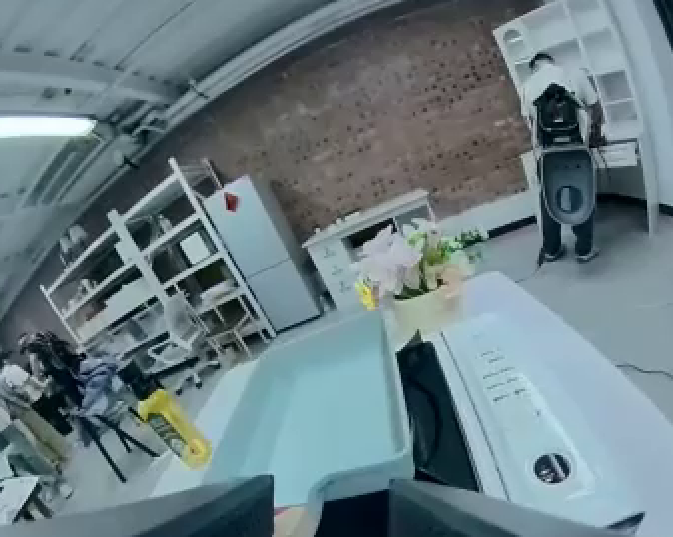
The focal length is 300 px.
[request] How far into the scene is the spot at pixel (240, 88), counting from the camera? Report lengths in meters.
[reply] It's roughly 3.02 m from the lens.
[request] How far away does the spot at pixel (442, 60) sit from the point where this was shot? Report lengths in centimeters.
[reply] Around 273 cm.
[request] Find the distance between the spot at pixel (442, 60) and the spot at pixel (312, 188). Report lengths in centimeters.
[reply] I get 183 cm.
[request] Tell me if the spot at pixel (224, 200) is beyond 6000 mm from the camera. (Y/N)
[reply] N
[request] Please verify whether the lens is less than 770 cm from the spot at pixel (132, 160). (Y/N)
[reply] Y
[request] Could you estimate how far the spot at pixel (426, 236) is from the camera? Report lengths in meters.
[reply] Maybe 0.48 m.
